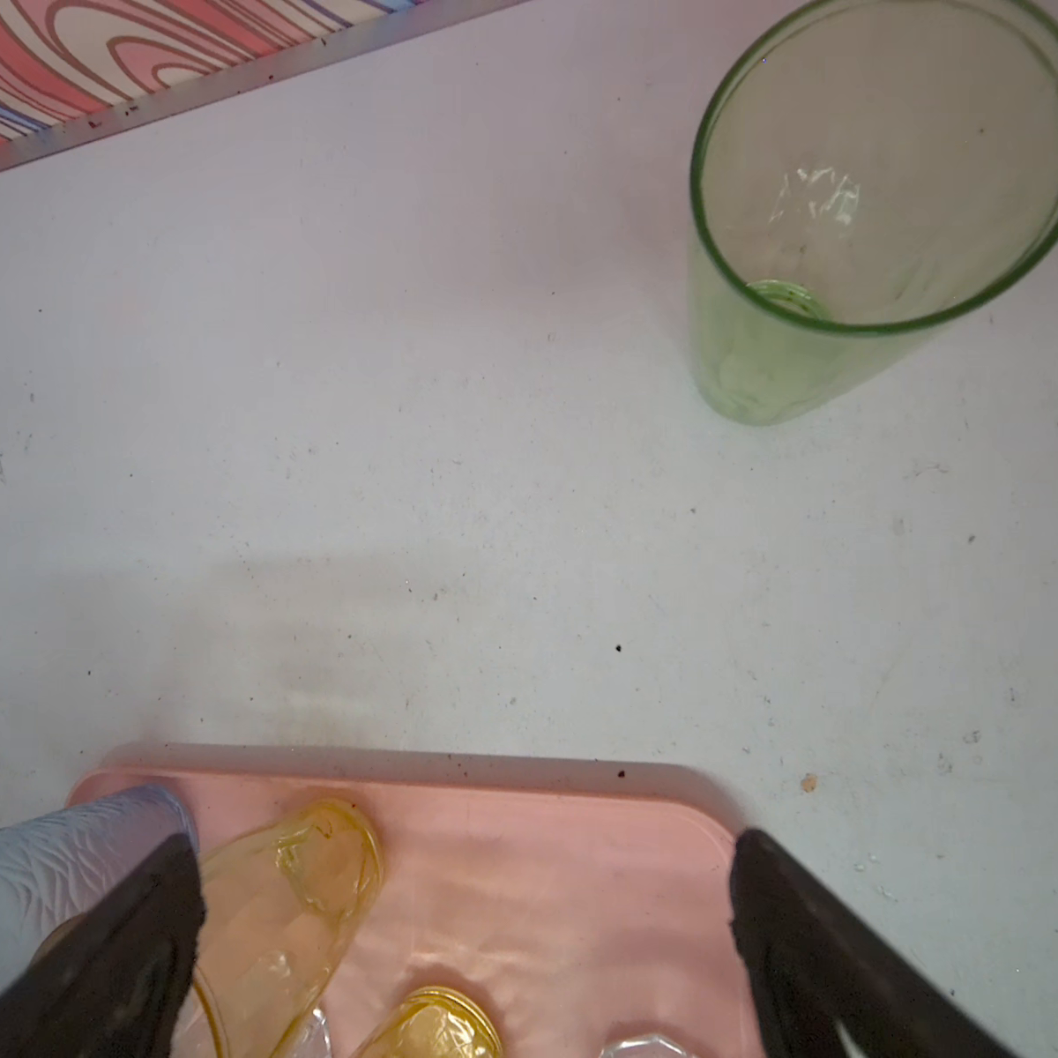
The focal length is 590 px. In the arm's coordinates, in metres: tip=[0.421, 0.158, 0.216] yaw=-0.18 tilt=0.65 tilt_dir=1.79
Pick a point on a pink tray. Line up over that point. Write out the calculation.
Pink tray: pixel (556, 901)
Where the gripper would land: (581, 696)
Offset right in the picture ≈ -0.013 m
Offset up in the picture ≈ -0.090 m
Picture right, in the arm's axes = (cos(yaw), sin(yaw)) = (cos(-0.18), sin(-0.18)) = (0.984, -0.179)
Picture up, in the arm's axes = (-sin(yaw), cos(yaw)) = (0.179, 0.984)
Move = offset right × picture right + offset up × picture up = -0.013 × (0.984, -0.179) + (-0.090) × (0.179, 0.984) = (-0.029, -0.086) m
Target = tip + move = (0.421, 0.158) + (-0.029, -0.086) = (0.392, 0.072) m
Length of the move = √((-0.029)² + (-0.086)²) = 0.091 m
Already lined up (within 0.02 m)? 0.091 ≥ 0.02, so no
